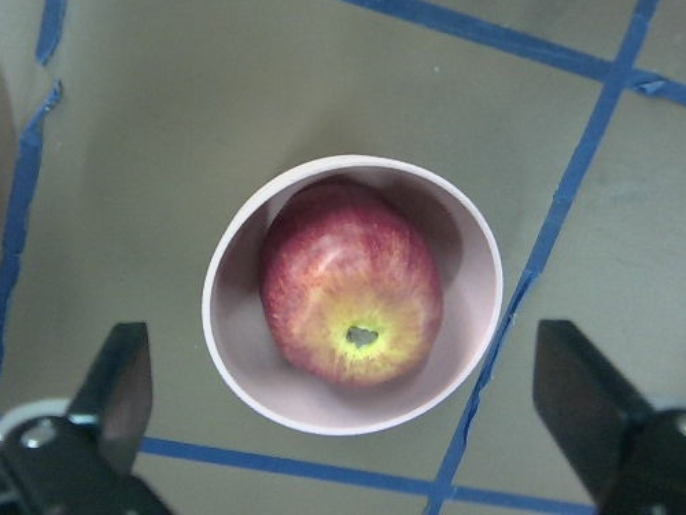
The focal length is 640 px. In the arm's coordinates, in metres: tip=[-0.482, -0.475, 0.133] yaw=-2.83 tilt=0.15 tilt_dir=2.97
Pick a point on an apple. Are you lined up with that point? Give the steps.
Apple: pixel (347, 280)
Going straight down, the gripper lands at: (295, 217)
Error right in the image: about 0.016 m
Error up in the image: about -0.017 m
Image right, in the arm's axes = (cos(yaw), sin(yaw)) = (cos(-2.83), sin(-2.83)) = (-0.952, -0.307)
Image up, in the arm's axes = (-sin(yaw), cos(yaw)) = (0.307, -0.952)
Move = error right * image right + error up * image up = 0.016 * (-0.952, -0.307) + (-0.017) * (0.307, -0.952) = (-0.020, 0.011) m
Goal = tip + move = (-0.482, -0.475) + (-0.020, 0.011) = (-0.502, -0.464) m
Length of the move = sqrt((-0.020)^2 + 0.011^2) = 0.023 m
Lined up (within 0.02 m)? 0.023 >= 0.02, so no
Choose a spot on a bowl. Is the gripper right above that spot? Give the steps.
Bowl: pixel (277, 390)
Going straight down, the gripper lands at: (295, 217)
Error right in the image: about -0.009 m
Error up in the image: about -0.077 m
Image right, in the arm's axes = (cos(yaw), sin(yaw)) = (cos(-2.83), sin(-2.83)) = (-0.952, -0.307)
Image up, in the arm's axes = (-sin(yaw), cos(yaw)) = (0.307, -0.952)
Move = error right * image right + error up * image up = -0.009 * (-0.952, -0.307) + (-0.077) * (0.307, -0.952) = (-0.015, 0.076) m
Goal = tip + move = (-0.482, -0.475) + (-0.015, 0.076) = (-0.497, -0.399) m
Length of the move = sqrt((-0.015)^2 + 0.076^2) = 0.077 m
Lined up (within 0.02 m)? 0.077 >= 0.02, so no
